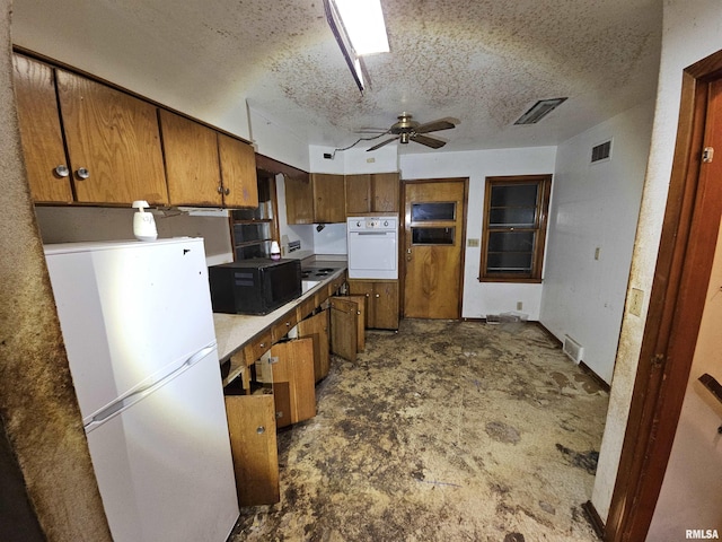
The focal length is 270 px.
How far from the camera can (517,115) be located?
2.34 m

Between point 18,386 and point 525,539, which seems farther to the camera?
point 525,539

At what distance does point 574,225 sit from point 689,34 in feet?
7.72

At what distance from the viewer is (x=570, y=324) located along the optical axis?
2926 millimetres

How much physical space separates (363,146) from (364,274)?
1540mm

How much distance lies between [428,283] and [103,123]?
11.6ft

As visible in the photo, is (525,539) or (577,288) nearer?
(525,539)

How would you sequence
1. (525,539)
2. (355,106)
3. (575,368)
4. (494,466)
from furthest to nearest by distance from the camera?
(575,368), (355,106), (494,466), (525,539)

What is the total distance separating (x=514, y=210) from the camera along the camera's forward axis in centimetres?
367

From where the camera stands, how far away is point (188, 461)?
1.04m

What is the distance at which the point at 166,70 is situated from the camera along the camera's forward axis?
1.36m

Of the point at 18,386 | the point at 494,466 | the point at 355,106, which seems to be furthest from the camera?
the point at 355,106

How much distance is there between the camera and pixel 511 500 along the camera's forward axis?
143cm

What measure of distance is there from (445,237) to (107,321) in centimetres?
362

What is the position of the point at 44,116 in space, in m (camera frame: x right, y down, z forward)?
(-1.04, -0.50, 0.89)

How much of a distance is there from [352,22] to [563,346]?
3.46 m

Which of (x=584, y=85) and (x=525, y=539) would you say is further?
(x=584, y=85)

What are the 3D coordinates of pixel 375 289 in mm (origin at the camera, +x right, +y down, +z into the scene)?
(181, 238, 3494)

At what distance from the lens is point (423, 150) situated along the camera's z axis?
136 inches

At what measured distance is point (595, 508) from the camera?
133 centimetres

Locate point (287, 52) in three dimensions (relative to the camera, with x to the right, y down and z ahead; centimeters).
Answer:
(-39, -115, 144)

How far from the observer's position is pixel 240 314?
1.89 meters

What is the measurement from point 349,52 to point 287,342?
1.60 m
